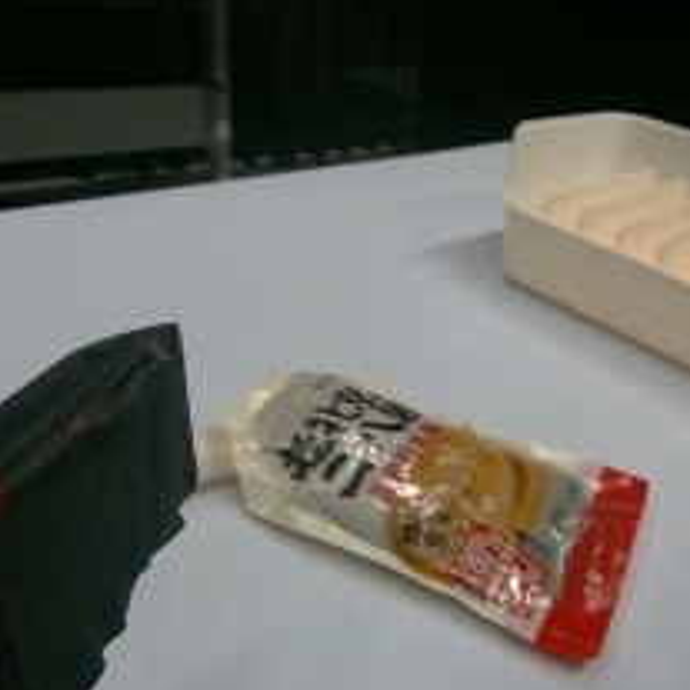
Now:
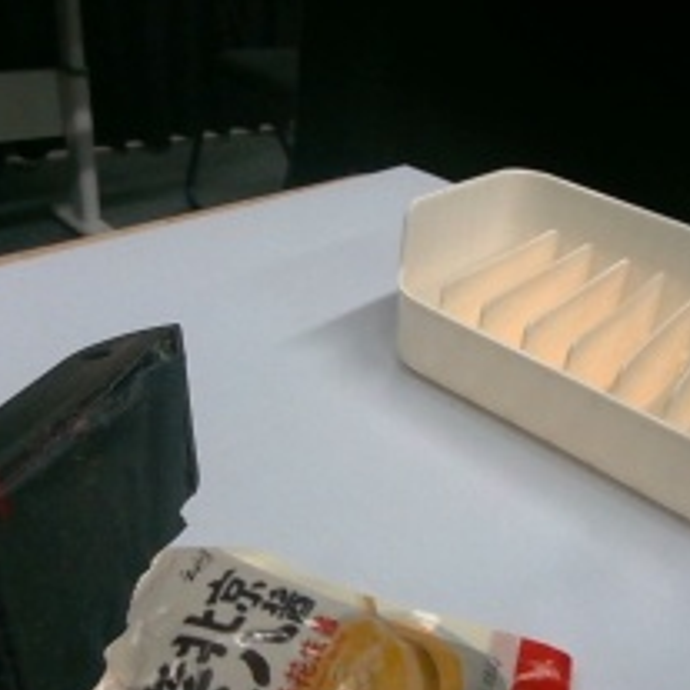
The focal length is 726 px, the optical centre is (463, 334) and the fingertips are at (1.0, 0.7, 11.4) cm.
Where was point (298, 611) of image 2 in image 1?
[407, 417]
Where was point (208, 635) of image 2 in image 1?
[332, 419]
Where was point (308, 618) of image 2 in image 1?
[415, 422]
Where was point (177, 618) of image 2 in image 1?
[307, 408]
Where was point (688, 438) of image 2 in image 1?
out of view
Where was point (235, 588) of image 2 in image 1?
[355, 397]
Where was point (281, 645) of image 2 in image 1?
[393, 434]
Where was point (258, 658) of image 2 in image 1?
[373, 439]
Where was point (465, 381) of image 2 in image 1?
[562, 287]
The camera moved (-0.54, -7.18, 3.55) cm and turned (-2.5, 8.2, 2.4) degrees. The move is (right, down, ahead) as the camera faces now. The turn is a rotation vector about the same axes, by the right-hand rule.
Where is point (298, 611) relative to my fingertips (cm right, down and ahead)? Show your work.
Match in image 1: (407, 417)
Lens distortion: small
With the camera's turn undone = (407, 417) rotated by (2.5, -8.2, -2.4) degrees = (304, 391)
Shift in y = 391 - 611 = -220 px
Pixels from centre = 391 - 334 = 57 px
Depth = (focal length * move down - pixels from centre * move ahead) / shift = (726 * (-7.18) - 57 * 3.55) / (-220) = (-5212.68 - 202.35) / (-220) = -5415.03 / (-220) = 24.6 cm
Right of the camera = (x - centre x) * depth / focal length = (298 - 463) * 24.6 / 726 = -5.6 cm
Down from the camera = (y - centre y) * depth / focal length = (611 - 334) * 24.6 / 726 = 9.4 cm
Offset = (right, down, depth) - fingertips = (-5.6, 9.4, 24.6) - (1.0, 0.7, 11.4) = (-6.6, 8.7, 13.2) cm
Between the fingers? no
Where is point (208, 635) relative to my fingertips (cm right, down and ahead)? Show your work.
Match in image 1: (332, 419)
Lens distortion: small
With the camera's turn undone = (332, 419) rotated by (2.5, -8.2, -2.4) degrees = (225, 397)
Shift in y = 397 - 635 = -238 px
Pixels from centre = 397 - 334 = 63 px
Depth = (focal length * move down - pixels from centre * move ahead) / shift = (726 * (-7.18) - 63 * 3.55) / (-238) = (-5212.68 - 223.65) / (-238) = -5436.33 / (-238) = 22.8 cm
Right of the camera = (x - centre x) * depth / focal length = (208 - 463) * 22.8 / 726 = -8.0 cm
Down from the camera = (y - centre y) * depth / focal length = (635 - 334) * 22.8 / 726 = 9.5 cm
Offset = (right, down, depth) - fingertips = (-8.0, 9.5, 22.8) - (1.0, 0.7, 11.4) = (-9.0, 8.8, 11.4) cm
Between the fingers? no
